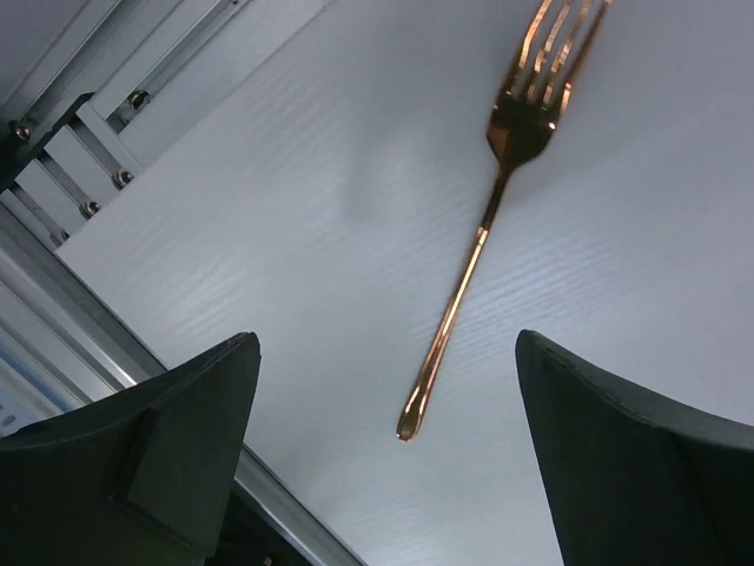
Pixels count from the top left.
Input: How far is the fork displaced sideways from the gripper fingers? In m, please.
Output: right by 0.052
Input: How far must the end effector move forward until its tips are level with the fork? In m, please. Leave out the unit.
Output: 0.074
